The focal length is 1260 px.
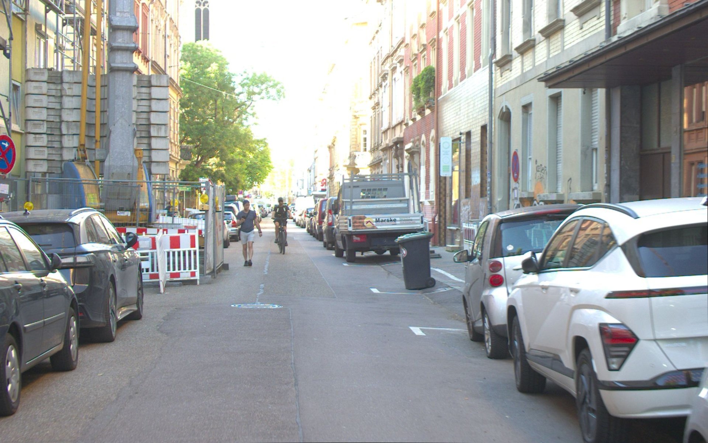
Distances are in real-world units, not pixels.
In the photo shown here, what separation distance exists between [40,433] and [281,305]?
1041 cm

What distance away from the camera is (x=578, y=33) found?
82.6 feet

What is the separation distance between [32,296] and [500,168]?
24651 millimetres

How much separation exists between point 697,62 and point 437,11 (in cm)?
3384

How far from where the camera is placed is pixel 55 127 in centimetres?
2790

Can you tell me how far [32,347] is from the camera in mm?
9651

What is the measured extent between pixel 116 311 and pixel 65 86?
49.7 feet

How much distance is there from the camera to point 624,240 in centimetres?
814

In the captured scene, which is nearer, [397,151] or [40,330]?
[40,330]

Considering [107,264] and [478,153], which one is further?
[478,153]

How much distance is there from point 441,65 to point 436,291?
80.6 ft

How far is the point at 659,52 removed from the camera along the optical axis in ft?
53.7

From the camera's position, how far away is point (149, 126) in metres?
28.8

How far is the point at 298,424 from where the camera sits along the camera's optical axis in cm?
876

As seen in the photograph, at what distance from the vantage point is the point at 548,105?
28.0 metres

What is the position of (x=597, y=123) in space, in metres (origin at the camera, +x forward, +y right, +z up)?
(23.78, 4.62, 1.75)

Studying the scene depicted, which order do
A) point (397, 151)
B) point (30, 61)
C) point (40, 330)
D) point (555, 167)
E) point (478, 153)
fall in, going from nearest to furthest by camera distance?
point (40, 330) < point (555, 167) < point (30, 61) < point (478, 153) < point (397, 151)

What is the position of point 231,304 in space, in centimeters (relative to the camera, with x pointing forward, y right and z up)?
(1875, -179, -129)

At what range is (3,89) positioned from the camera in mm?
27461

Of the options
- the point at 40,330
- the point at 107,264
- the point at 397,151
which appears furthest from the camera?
the point at 397,151

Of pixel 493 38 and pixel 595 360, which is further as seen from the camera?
pixel 493 38

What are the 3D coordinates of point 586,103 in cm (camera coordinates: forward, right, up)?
(2440, 454, 217)

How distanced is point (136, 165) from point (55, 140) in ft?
8.48
